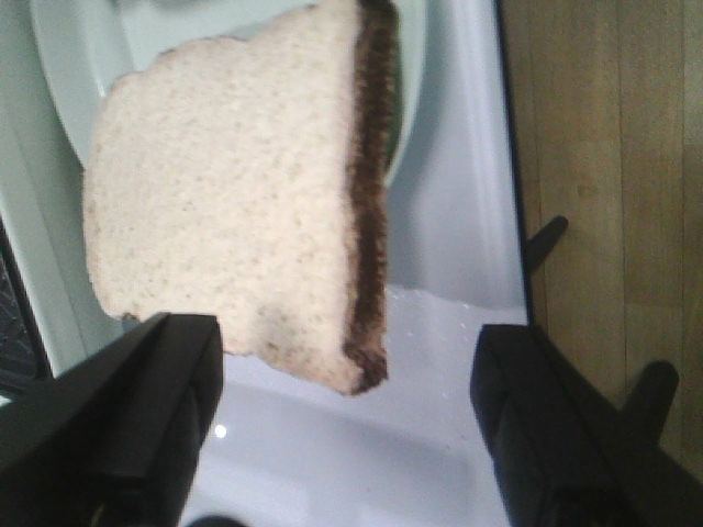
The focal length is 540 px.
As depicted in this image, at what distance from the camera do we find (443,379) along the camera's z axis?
0.195 meters

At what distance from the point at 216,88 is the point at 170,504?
0.133m

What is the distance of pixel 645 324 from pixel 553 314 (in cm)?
15.3

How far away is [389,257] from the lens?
18.9 centimetres

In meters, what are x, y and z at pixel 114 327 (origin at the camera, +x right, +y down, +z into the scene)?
(-0.115, 0.043, 0.263)

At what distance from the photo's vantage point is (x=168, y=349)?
0.098m

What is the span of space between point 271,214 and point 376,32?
0.060m

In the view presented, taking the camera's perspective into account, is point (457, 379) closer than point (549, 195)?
Yes

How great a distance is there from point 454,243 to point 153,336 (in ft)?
0.346

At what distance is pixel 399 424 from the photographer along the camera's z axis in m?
0.212

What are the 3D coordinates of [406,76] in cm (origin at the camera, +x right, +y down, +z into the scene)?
(1.6, -4.9, 16.2)

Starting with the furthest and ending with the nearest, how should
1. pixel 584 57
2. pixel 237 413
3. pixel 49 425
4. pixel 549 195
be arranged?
pixel 549 195 > pixel 584 57 > pixel 237 413 > pixel 49 425

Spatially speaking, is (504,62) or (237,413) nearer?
(504,62)

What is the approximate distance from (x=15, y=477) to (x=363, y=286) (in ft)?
0.317

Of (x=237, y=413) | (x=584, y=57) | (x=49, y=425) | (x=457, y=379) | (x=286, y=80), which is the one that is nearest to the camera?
(x=49, y=425)

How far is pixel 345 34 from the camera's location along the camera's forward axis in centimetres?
14.8

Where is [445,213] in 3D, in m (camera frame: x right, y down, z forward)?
(0.030, -0.008, 0.174)

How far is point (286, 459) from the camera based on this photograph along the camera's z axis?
0.844 feet

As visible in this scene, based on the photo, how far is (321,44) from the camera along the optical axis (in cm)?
15.2

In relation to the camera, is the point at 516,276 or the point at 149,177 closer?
the point at 516,276

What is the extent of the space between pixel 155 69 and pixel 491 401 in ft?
0.552

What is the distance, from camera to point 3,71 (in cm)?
22.5

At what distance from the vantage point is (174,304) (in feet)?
0.647
